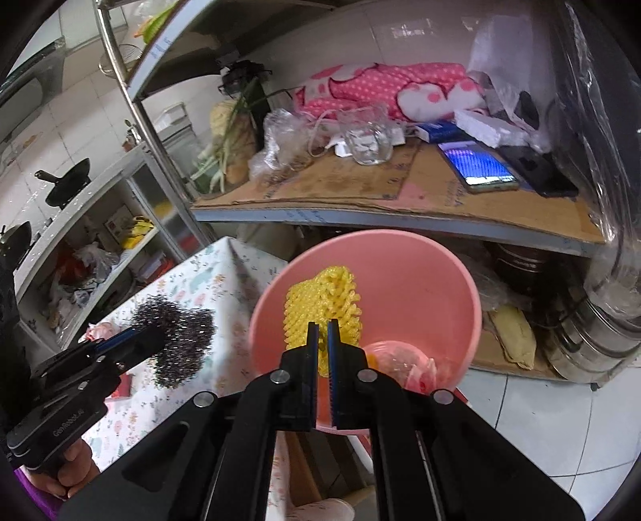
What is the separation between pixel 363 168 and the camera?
1.159 feet

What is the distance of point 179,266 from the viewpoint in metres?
0.405

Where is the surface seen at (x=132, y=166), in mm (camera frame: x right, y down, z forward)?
(-632, -328, 597)

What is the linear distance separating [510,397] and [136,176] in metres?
1.413

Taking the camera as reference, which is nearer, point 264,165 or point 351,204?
point 351,204

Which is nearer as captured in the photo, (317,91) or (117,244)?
(317,91)

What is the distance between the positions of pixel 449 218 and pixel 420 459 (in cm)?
24.9

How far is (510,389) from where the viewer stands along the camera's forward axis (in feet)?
1.398

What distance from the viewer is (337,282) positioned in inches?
5.11

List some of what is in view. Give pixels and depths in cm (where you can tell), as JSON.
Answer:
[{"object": "phone", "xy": [476, 166], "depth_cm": 25.4}, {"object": "pink plastic bin", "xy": [440, 281], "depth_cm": 24.2}, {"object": "yellow foam net", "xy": [321, 309]}]

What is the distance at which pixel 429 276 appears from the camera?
0.257m

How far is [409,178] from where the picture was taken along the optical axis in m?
0.300

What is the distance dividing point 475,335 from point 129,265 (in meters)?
1.510

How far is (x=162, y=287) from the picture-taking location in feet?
1.270

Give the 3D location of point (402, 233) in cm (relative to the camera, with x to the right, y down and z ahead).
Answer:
(9.0, -3.5, 26.3)

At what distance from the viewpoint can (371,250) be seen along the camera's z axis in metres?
0.291

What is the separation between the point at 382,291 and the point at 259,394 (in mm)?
277

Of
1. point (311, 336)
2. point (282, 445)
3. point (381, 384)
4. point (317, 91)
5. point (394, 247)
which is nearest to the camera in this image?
point (381, 384)
